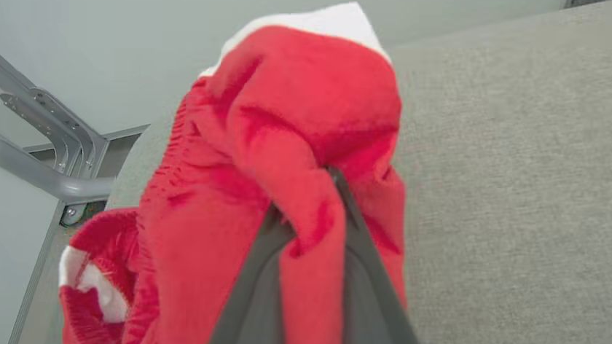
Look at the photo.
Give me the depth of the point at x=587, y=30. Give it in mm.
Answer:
254 mm
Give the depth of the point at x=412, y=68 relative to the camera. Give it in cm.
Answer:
27.6 cm
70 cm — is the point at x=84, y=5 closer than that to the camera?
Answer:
Yep
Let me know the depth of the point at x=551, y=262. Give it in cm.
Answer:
17.3 cm
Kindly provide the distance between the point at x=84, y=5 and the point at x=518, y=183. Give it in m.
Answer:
0.635 m
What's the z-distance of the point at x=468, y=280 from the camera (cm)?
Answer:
17.9 cm
